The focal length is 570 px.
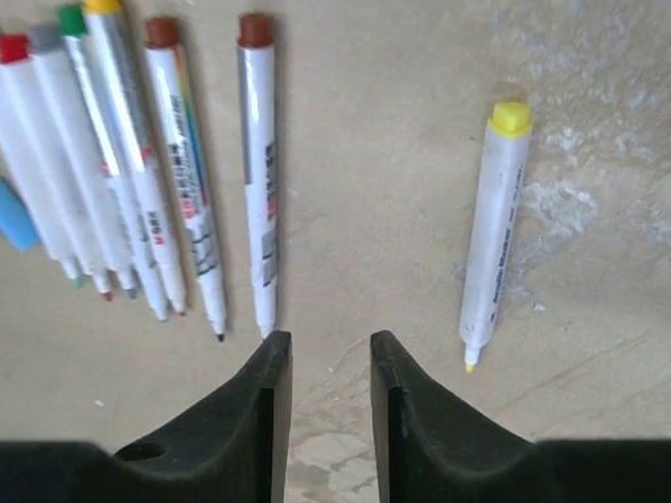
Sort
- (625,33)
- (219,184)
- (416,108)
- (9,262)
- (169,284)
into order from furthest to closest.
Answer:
1. (9,262)
2. (169,284)
3. (219,184)
4. (416,108)
5. (625,33)

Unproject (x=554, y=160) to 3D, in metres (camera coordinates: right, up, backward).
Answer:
(0.067, 0.028, -0.177)

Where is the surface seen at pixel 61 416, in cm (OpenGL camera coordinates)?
(-16.0, -9.7, -32.8)

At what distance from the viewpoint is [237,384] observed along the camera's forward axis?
10.4 centimetres

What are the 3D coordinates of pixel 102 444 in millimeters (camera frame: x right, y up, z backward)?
(-141, -117, -338)

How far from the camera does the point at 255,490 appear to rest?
0.263ft

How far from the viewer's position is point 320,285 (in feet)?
0.744

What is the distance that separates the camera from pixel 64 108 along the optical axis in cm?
19.0

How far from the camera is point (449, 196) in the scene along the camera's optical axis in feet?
0.629

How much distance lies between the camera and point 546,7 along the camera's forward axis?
0.504ft

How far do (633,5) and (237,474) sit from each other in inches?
5.93

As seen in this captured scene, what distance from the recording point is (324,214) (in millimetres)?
206

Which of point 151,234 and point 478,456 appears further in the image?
point 151,234

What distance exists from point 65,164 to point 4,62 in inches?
1.48

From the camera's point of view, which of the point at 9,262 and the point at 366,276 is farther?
the point at 9,262

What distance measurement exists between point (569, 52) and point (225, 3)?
0.325 feet

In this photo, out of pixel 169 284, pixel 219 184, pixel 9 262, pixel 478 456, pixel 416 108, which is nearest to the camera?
pixel 478 456

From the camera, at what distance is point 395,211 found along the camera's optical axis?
0.200 meters

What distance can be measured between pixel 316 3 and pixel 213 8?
1.24 inches

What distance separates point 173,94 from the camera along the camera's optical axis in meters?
0.180

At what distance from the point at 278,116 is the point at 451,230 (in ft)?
0.230

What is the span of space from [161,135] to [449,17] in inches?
4.07
